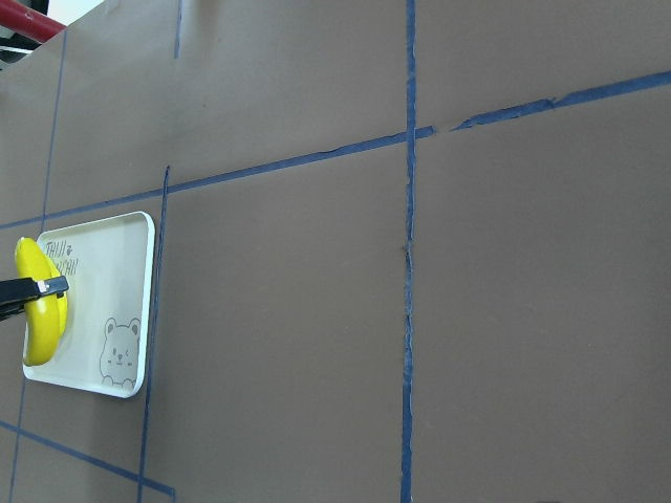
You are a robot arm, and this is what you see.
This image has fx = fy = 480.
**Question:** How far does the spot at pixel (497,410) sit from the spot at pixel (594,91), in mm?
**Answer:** 259 mm

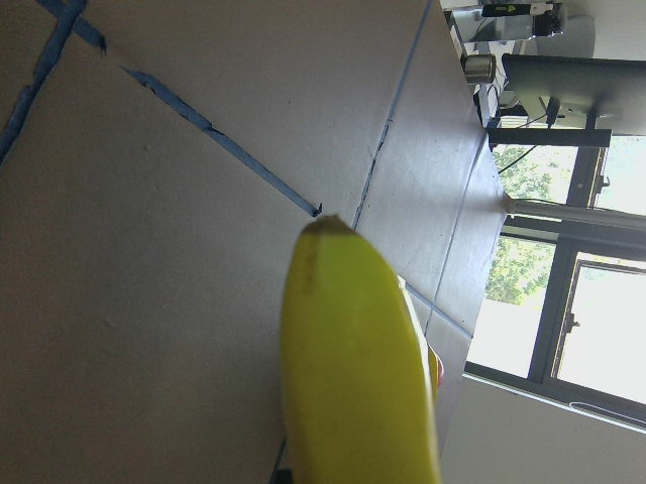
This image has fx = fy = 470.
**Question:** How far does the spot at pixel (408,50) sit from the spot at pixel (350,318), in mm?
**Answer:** 611 mm

